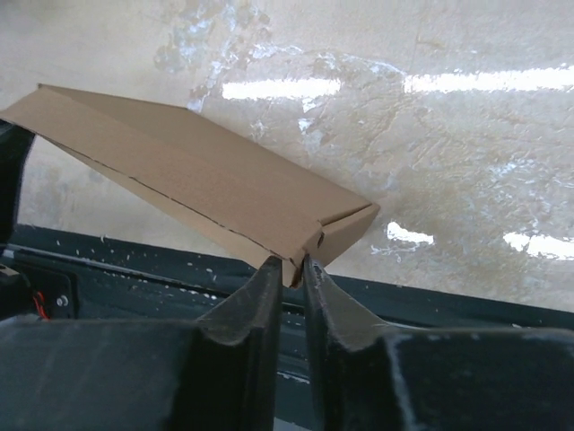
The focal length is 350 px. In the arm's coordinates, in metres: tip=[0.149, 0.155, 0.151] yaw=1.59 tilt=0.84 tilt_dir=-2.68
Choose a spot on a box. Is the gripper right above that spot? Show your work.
Box: at (249, 199)
Where the gripper would land: (293, 261)
Error right in the picture ≈ -0.028 m
Error up in the picture ≈ 0.025 m
Picture right, in the arm's axes = (cos(yaw), sin(yaw)) = (cos(1.59), sin(1.59)) = (-0.019, 1.000)
Picture up, in the arm's axes = (-sin(yaw), cos(yaw)) = (-1.000, -0.019)
Move = error right × picture right + error up × picture up = -0.028 × (-0.019, 1.000) + 0.025 × (-1.000, -0.019) = (-0.024, -0.028) m
Target = tip + move = (0.149, 0.155) + (-0.024, -0.028) = (0.125, 0.127) m
Distance to move = √((-0.024)² + (-0.028)²) = 0.037 m
Lined up (within 0.02 m)? 0.037 ≥ 0.02, so no
